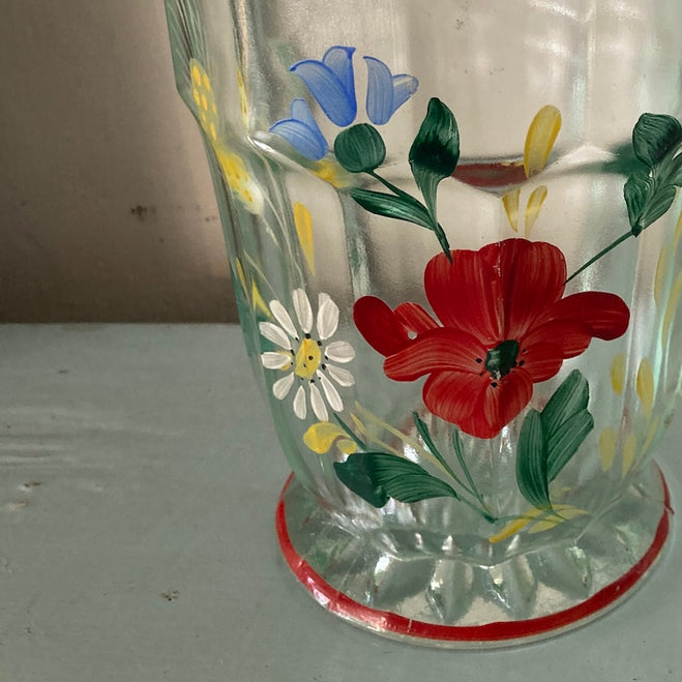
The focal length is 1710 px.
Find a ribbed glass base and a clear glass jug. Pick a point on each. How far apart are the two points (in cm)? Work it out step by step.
Ribbed glass base: pixel (468, 585), depth ≈ 38.8 cm
Clear glass jug: pixel (488, 126), depth ≈ 35.3 cm
Difference across the image ≈ 10.4 cm
Depth difference = 38.8 − 35.3 = 3.5 cm
Total distance = √(difference across the image² + depth difference²) = √(10.4² + 3.5²) = 11.0 cm
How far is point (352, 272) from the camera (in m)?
0.37
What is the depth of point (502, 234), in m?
0.36
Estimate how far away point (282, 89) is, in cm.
35.2
